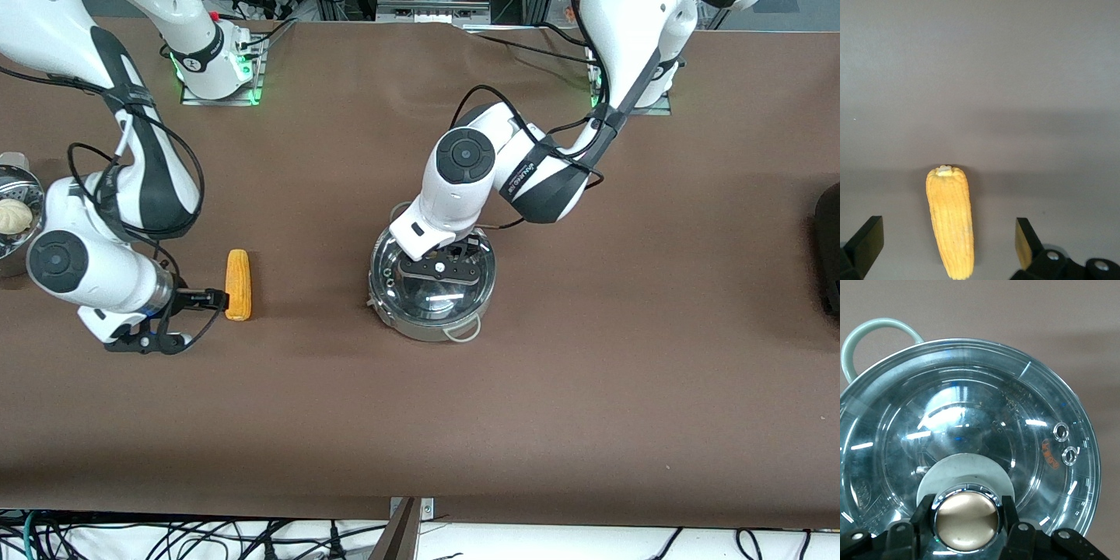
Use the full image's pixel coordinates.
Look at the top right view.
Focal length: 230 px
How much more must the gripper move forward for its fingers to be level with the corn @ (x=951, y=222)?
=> Approximately 0.09 m.
